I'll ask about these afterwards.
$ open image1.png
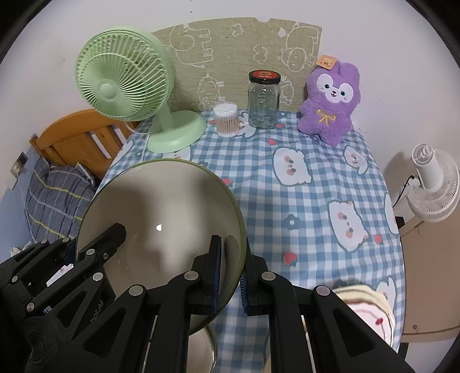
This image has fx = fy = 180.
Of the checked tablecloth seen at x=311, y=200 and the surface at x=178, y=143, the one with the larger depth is the surface at x=178, y=143.
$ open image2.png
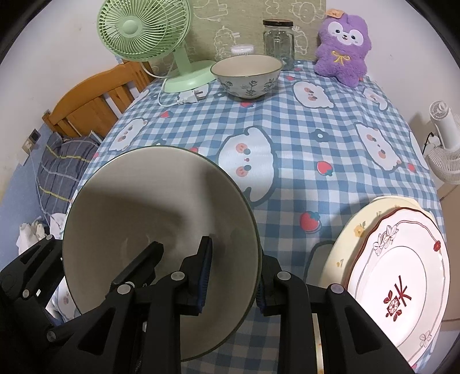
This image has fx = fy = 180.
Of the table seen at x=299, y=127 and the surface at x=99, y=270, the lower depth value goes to the surface at x=99, y=270.
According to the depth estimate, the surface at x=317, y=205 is 18 cm from the camera.
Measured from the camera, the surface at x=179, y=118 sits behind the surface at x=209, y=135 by 4 cm.
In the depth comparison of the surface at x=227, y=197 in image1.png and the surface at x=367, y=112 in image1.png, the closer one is the surface at x=227, y=197 in image1.png.
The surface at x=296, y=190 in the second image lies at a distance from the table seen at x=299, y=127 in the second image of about 11 cm.
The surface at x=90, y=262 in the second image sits 9 cm from the camera.
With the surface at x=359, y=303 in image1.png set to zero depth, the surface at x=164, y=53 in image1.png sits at 4 cm.
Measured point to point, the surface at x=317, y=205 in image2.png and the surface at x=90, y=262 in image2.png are 22 cm apart.
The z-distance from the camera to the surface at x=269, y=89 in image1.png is 32 cm.
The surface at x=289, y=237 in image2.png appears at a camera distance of 17 cm.
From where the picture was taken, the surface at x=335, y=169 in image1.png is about 32 cm away.
